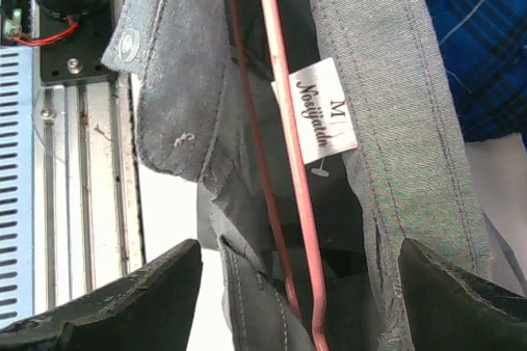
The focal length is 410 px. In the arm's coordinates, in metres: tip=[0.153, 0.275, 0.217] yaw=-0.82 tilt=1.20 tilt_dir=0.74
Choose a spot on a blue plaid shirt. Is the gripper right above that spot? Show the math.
Blue plaid shirt: at (496, 3)
Where the gripper would land: (299, 247)
Offset right in the picture ≈ 0.191 m
Offset up in the picture ≈ 0.265 m
Picture right, in the arm's axes = (cos(yaw), sin(yaw)) = (cos(-0.82), sin(-0.82)) = (0.682, -0.731)
Picture up, in the arm's axes = (-sin(yaw), cos(yaw)) = (0.731, 0.682)
Move = offset right × picture right + offset up × picture up = 0.191 × (0.682, -0.731) + 0.265 × (0.731, 0.682) = (0.324, 0.041) m
Goal = tip + move = (0.153, 0.275) + (0.324, 0.041) = (0.477, 0.316) m
Distance to move = √(0.324² + 0.041²) = 0.327 m
Lined up (within 0.02 m)? 0.327 ≥ 0.02, so no
